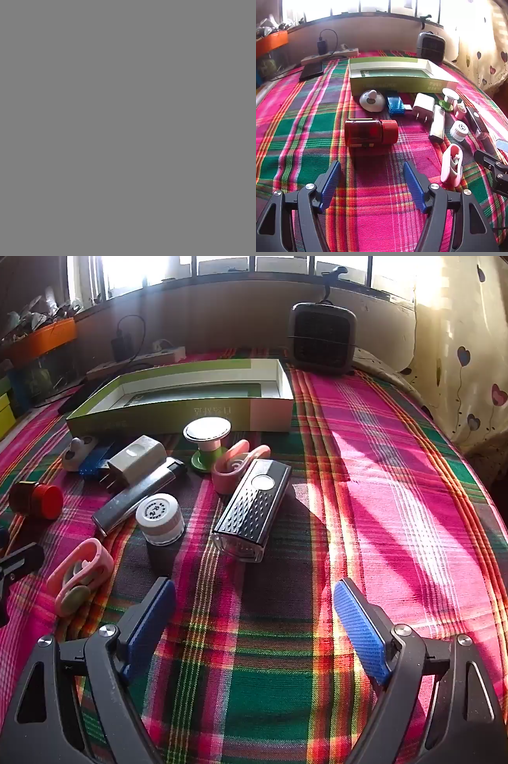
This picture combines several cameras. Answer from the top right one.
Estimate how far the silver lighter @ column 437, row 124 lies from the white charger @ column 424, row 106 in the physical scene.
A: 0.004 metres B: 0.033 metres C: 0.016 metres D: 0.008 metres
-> B
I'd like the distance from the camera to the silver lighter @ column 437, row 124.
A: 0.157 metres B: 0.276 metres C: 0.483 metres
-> A
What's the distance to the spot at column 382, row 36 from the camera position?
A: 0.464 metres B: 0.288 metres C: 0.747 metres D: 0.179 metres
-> A
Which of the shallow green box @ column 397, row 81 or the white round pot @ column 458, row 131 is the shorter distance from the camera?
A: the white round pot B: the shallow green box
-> A
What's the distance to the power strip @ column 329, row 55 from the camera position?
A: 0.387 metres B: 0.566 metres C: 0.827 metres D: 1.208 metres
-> A
